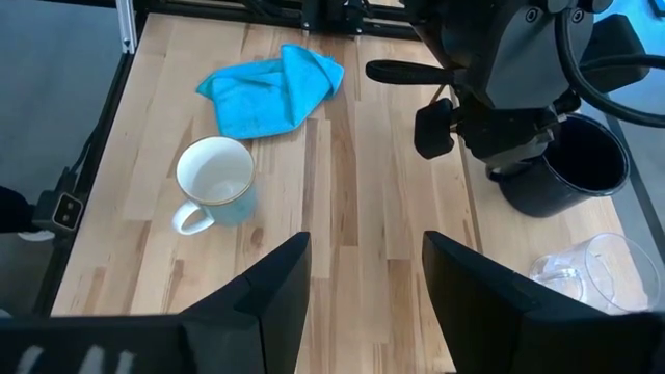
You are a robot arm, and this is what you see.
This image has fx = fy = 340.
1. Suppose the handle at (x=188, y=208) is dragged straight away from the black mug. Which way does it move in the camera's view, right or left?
left
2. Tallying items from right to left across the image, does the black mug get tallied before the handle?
yes
